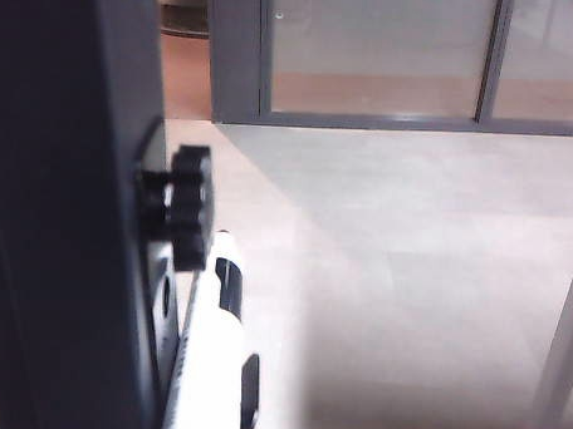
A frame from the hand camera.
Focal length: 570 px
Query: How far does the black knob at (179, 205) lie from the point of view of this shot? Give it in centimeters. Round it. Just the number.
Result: 10
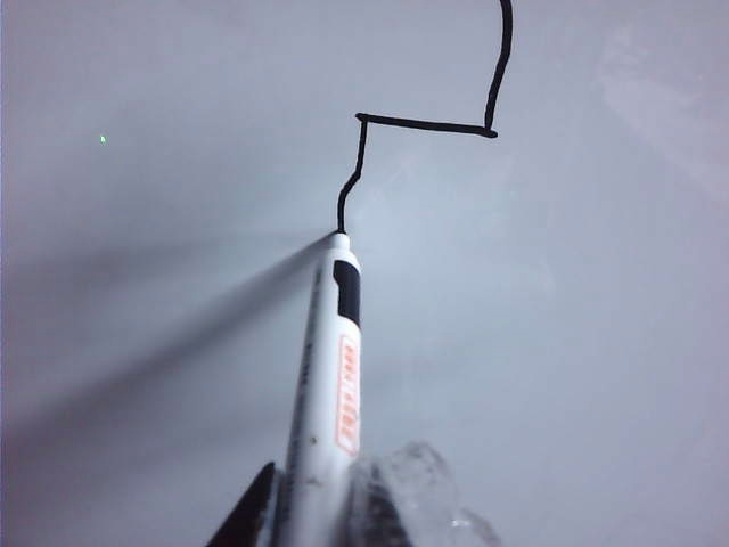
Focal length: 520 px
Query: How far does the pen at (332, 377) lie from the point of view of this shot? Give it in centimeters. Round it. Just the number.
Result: 11
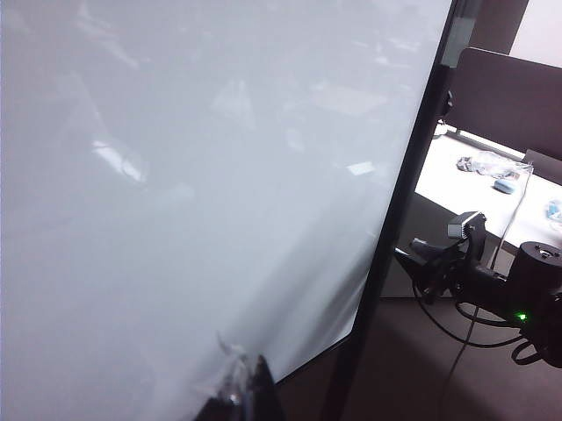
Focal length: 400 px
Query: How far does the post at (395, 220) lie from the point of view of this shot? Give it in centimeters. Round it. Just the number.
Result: 63
